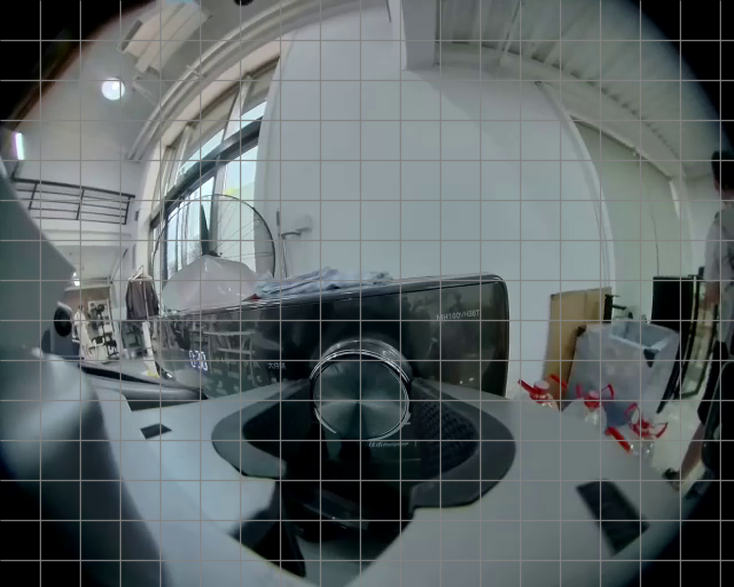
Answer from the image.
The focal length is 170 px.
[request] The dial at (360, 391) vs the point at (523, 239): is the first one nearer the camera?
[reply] Yes.
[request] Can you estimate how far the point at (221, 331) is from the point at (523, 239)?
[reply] 116.6 centimeters.
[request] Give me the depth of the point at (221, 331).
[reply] 12.6 centimeters.
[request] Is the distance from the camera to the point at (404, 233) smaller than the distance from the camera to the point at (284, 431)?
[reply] No.
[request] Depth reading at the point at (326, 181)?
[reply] 86.1 centimeters.
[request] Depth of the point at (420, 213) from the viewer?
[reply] 79.6 centimeters.
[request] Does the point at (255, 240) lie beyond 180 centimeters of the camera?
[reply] No.
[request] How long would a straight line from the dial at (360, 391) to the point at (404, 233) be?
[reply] 83.4 centimeters.
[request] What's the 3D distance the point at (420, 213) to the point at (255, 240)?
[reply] 93.3 centimeters.
